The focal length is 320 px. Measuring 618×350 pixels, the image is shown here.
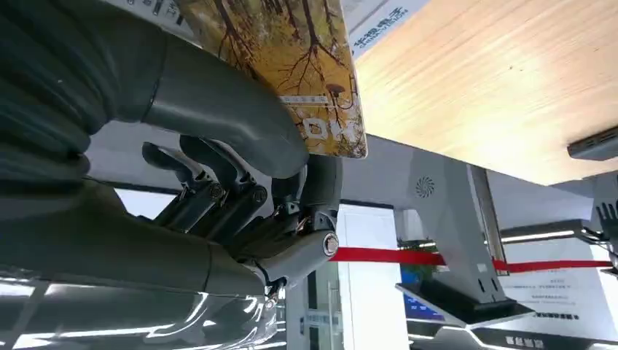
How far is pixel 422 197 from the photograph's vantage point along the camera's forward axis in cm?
141.8

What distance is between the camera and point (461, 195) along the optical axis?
4.426 feet

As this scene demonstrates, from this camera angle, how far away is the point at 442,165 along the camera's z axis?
1364 millimetres

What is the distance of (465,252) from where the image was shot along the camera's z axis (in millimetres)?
1226

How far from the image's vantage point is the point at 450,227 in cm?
128.5

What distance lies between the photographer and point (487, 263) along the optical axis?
1.252 metres

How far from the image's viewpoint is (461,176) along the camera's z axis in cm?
140.2

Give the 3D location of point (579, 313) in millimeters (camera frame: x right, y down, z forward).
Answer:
(5538, 2781, 6399)

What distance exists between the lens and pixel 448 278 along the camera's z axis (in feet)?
4.114

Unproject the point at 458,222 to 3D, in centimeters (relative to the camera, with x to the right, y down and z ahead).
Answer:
(60.9, 18.5, 127.9)

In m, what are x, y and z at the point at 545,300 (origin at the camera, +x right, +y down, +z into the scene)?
(5.149, 2.691, 6.801)

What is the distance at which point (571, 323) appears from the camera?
643.5 centimetres
